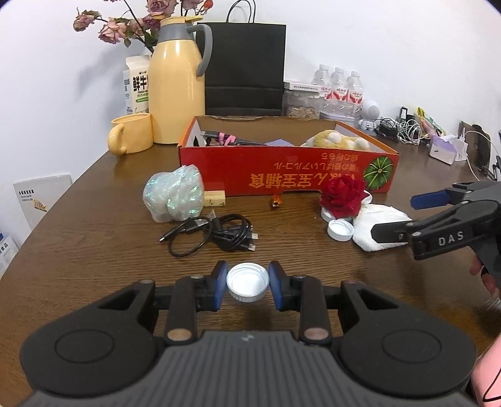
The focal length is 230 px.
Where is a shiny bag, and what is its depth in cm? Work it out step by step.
Pixel: (174, 197)
Endpoints: (167, 171), (181, 221)
Size in the image = √((181 − 167)² + (221 − 171)²) = 52 px
Actual size ≈ 5.5 cm
Distance from the camera = focal length × actual size ÷ size in the image = 230 × 5.5 ÷ 52 = 24.3 cm
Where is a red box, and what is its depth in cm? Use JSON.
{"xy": [288, 171], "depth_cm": 29.7}
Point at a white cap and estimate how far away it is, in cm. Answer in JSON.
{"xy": [247, 282], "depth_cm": 14.6}
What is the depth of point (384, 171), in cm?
31.7
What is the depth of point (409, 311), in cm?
6.1
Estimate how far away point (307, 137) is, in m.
0.505
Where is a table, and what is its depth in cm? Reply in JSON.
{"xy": [94, 250], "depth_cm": 20.9}
